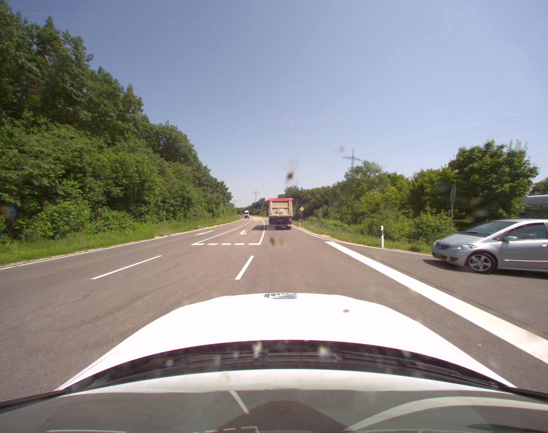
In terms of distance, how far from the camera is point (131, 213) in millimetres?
20105

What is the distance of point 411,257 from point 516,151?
52.2ft

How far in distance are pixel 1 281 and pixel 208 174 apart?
3003 inches

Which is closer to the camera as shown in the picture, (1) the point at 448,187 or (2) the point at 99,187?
(2) the point at 99,187

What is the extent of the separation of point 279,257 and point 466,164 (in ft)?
61.7

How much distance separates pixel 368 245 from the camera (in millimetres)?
11328

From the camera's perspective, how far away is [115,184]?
18324 millimetres

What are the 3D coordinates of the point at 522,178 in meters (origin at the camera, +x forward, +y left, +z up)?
(15.39, -18.40, 2.71)

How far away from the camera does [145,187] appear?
71.1 feet

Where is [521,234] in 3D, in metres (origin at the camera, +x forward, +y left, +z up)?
(5.68, -6.76, -0.52)

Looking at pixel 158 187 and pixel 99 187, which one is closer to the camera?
pixel 99 187

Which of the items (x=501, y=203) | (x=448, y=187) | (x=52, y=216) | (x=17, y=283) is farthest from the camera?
(x=448, y=187)

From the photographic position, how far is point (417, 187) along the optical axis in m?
21.2

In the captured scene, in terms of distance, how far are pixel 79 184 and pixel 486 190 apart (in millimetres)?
30876

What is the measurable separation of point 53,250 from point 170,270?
754 cm

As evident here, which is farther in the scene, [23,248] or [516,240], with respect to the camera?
[23,248]

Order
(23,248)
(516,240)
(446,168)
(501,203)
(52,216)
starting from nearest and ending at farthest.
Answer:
(516,240) → (23,248) → (52,216) → (501,203) → (446,168)

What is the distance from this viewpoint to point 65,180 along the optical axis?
1350 cm

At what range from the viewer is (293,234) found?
16752mm

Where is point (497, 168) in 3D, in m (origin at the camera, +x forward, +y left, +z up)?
(15.50, -16.59, 3.50)

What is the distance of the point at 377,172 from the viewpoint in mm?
34323

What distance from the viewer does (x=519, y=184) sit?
1444 cm

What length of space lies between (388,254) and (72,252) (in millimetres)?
13834
